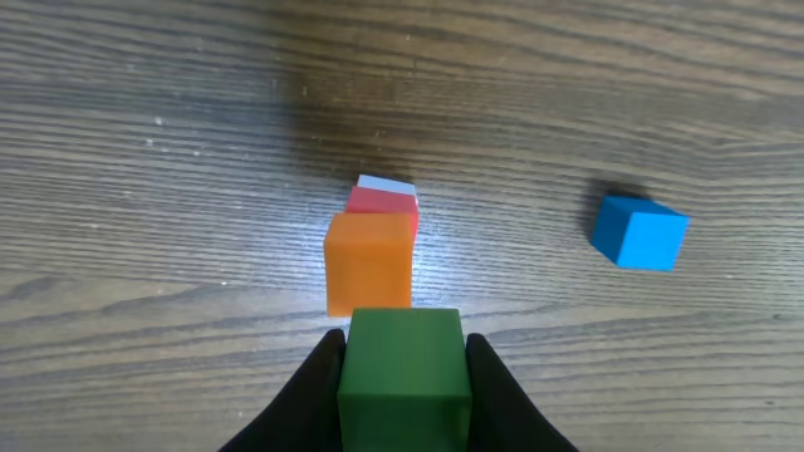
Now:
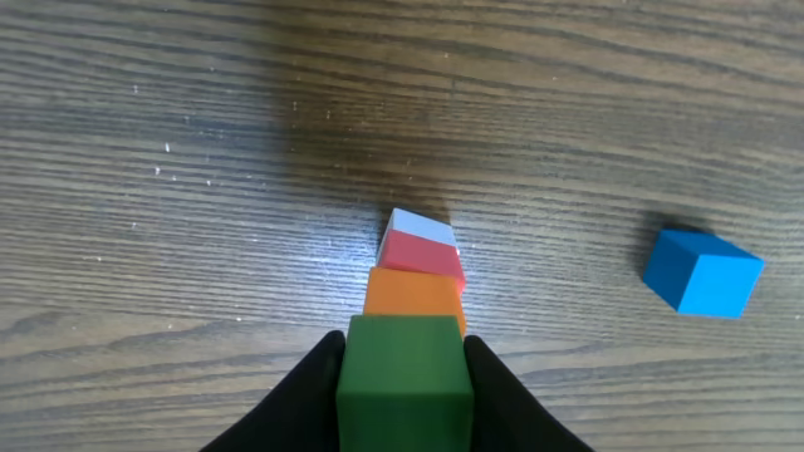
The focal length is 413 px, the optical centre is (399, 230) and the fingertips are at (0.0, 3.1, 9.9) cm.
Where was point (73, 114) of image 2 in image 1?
[72, 90]
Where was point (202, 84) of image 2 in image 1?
[191, 63]
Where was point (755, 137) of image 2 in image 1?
[681, 112]
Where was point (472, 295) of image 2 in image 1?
[438, 258]
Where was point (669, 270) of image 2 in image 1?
[611, 231]
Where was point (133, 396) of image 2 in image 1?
[124, 359]
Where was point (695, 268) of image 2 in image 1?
[629, 226]
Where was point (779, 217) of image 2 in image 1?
[706, 184]
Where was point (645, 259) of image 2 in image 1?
[592, 223]
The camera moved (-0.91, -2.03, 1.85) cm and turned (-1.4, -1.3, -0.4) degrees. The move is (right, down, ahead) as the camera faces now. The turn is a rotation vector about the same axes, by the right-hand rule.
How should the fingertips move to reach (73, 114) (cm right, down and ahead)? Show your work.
In image 1: (72, 90)
Lens distortion: small
Corrected for the turn = (72, 90) rotated by (1.4, 1.3, 0.4) degrees = (85, 79)
Shift in y = 79 - 114 = -35 px
Pixels from centre = 79 - 230 = -151 px
Depth = (focal length · move down - pixels from centre · move ahead) / shift = (413 · (-2.03) - (-151) · 1.85) / (-35) = (-838.39 - (-279.35)) / (-35) = -559.04 / (-35) = 16.0 cm
Right of the camera ≈ -12.8 cm
Down from the camera ≈ -4.5 cm
Offset = (right, down, depth) - fingertips = (-12.8, -4.5, 16.0) - (0.0, 3.1, 9.9) = (-12.8, -7.6, 6.1) cm
Between the fingers? no
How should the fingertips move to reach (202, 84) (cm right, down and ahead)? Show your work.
In image 1: (191, 63)
Lens distortion: small
Corrected for the turn = (191, 63) rotated by (1.4, 1.3, 0.4) degrees = (202, 52)
Shift in y = 52 - 84 = -32 px
Pixels from centre = 52 - 230 = -178 px
Depth = (focal length · move down - pixels from centre · move ahead) / shift = (413 · (-2.03) - (-178) · 1.85) / (-32) = (-838.39 - (-329.3)) / (-32) = -509.09 / (-32) = 15.9 cm
Right of the camera = (x - centre x) · depth / focal length = (202 - 399) · 15.9 / 413 = -7.6 cm
Down from the camera = (y - centre y) · depth / focal length = (84 - 230) · 15.9 / 413 = -5.6 cm
Offset = (right, down, depth) - fingertips = (-7.6, -5.6, 15.9) - (0.0, 3.1, 9.9) = (-7.6, -8.7, 6.0) cm
Between the fingers? no
